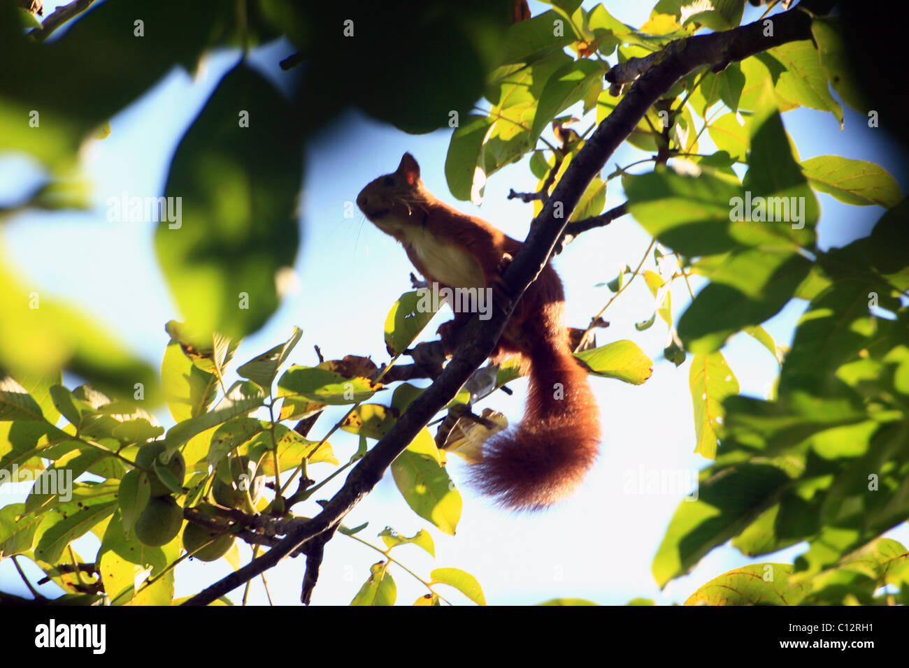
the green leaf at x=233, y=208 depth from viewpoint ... 31.7 cm
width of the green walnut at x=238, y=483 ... 4.3 cm
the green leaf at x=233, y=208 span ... 10.0 cm
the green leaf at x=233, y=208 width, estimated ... 4.9 cm
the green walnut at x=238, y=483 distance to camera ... 67.6 cm
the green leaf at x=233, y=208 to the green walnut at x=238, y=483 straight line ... 40.7 cm
